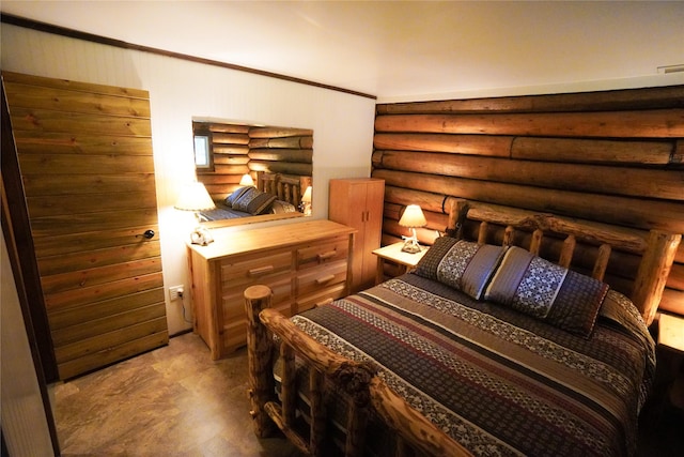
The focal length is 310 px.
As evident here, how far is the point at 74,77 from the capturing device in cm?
196

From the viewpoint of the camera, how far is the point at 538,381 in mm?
1428

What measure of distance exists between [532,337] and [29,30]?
11.0ft

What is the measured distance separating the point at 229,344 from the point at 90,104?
1919mm

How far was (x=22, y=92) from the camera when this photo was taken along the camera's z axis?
177 cm

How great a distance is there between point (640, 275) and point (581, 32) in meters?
1.61

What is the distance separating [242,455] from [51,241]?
176 cm

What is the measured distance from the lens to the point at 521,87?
8.75ft

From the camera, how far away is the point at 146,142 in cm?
222

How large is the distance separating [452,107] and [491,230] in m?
1.28

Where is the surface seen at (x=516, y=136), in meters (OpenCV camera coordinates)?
(1.54, -0.81, 2.75)

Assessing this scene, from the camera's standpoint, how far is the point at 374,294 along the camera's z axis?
2184mm

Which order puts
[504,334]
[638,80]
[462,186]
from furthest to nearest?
[462,186], [638,80], [504,334]

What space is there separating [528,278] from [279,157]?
231 centimetres

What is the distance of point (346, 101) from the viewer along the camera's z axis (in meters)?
3.46

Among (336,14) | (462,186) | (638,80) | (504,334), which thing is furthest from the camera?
(462,186)

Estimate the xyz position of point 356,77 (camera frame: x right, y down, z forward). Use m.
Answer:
(0.13, -1.35, 2.81)

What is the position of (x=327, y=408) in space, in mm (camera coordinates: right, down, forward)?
(-63, 788, 1372)

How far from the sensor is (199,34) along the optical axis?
74.9 inches

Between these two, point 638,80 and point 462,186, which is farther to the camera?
point 462,186

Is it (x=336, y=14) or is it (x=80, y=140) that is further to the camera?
(x=80, y=140)

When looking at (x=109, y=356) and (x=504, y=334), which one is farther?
(x=109, y=356)

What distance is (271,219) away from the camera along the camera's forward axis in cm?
315
